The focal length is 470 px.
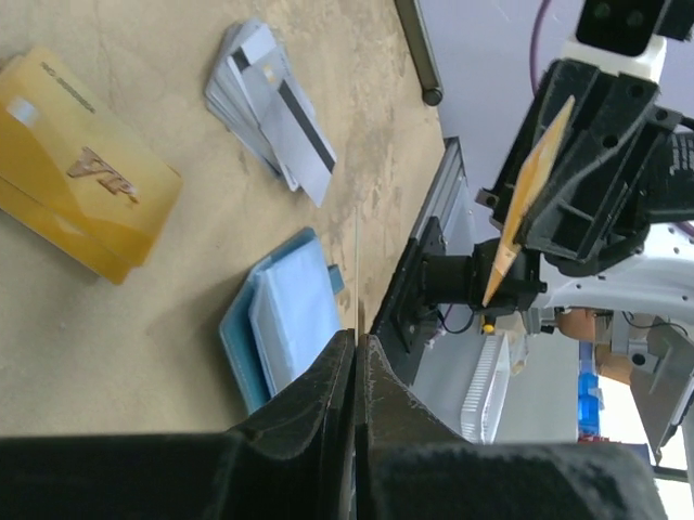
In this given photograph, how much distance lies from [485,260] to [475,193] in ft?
1.079

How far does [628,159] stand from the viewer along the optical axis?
0.261 metres

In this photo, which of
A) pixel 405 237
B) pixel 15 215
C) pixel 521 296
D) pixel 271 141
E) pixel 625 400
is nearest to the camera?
pixel 15 215

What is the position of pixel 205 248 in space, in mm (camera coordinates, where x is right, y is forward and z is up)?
(-83, 283, 7)

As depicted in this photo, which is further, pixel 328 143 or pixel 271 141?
pixel 328 143

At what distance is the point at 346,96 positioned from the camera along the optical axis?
44.2cm

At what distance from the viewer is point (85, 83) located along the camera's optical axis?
0.219m

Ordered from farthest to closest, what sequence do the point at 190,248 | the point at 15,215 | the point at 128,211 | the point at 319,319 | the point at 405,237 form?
the point at 405,237 → the point at 319,319 → the point at 190,248 → the point at 128,211 → the point at 15,215

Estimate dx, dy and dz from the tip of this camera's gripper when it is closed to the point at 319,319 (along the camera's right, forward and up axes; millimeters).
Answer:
(-24, 221, -21)

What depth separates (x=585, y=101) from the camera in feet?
0.795

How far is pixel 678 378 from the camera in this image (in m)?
0.712

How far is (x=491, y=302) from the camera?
519mm

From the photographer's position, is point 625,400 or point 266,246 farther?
point 625,400

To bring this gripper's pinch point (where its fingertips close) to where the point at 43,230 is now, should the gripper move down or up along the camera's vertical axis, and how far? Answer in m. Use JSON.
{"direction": "up", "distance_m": 0.037}

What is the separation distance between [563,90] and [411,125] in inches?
14.22

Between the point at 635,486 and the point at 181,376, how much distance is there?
266 mm

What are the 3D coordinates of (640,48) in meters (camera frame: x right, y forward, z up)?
(0.165, 0.249, 0.119)

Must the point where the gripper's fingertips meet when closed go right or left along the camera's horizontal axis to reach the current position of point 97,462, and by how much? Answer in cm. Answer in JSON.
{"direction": "left", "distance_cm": 2.0}

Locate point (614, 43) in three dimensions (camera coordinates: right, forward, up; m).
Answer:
(0.154, 0.256, 0.124)

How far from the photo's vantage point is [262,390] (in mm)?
275

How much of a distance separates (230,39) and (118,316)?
17.8cm

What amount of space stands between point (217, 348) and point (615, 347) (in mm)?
863

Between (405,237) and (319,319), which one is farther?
(405,237)

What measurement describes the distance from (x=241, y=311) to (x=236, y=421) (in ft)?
0.285

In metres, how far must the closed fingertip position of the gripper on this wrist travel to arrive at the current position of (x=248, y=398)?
0.140

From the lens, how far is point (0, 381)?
0.189 metres

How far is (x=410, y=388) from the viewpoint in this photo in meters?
0.578
